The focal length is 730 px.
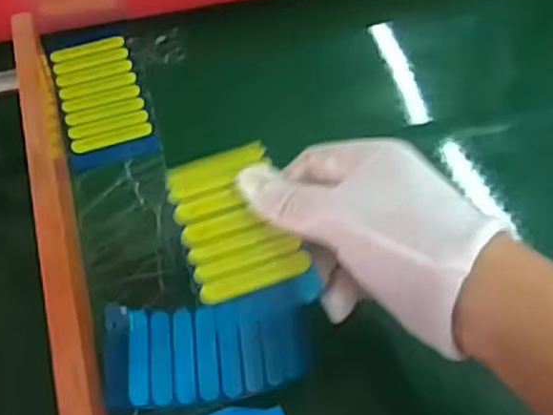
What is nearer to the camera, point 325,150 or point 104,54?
point 325,150

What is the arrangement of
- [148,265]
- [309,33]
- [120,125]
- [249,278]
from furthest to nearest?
[309,33]
[120,125]
[148,265]
[249,278]

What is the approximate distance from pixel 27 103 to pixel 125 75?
0.11m

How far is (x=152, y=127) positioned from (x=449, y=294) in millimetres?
245

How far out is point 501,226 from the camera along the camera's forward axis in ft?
0.98

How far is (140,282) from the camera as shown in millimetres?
404

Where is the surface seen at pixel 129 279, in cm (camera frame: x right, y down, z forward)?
(-8.2, 4.0, 40.5)

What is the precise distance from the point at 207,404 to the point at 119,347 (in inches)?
2.14

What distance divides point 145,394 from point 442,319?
6.15 inches

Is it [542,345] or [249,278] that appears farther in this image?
[249,278]

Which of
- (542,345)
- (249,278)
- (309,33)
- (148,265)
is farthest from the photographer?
(309,33)

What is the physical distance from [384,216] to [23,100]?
211 millimetres

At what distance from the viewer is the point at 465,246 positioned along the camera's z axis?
0.29 metres

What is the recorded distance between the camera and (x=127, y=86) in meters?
0.49

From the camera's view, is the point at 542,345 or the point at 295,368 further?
the point at 295,368

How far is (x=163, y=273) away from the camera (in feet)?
1.34

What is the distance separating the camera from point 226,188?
1.188ft

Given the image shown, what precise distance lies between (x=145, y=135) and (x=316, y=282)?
0.18 metres

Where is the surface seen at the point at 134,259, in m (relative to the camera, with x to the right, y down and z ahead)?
(-0.080, 0.030, 0.412)

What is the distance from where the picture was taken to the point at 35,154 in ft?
1.23

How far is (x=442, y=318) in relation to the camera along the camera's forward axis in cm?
29.8

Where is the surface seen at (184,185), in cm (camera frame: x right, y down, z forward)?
(-4.6, -1.1, 36.4)

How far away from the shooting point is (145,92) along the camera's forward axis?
486mm
